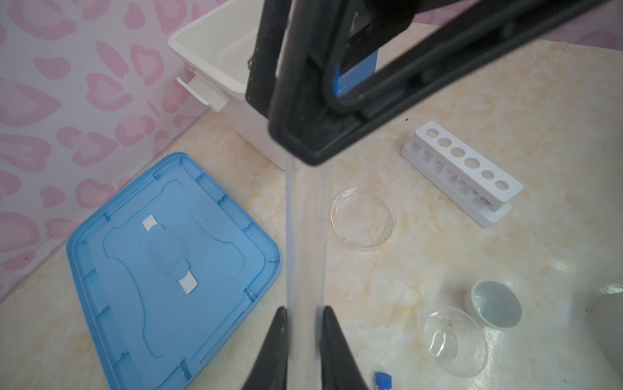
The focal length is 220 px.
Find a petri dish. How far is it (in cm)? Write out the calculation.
Pixel: (362, 220)
Edges: (347, 247), (373, 195)
Span in pixels = sqrt((373 - 347)^2 + (247 - 195)^2) = 58 px
Real span: about 8.6 cm
Distance from the camera = focal length * real span / span in pixels = 220 * 8.6 / 58 = 32.6 cm
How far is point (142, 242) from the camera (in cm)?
36.0
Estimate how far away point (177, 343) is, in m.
0.28
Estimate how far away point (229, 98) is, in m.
0.29
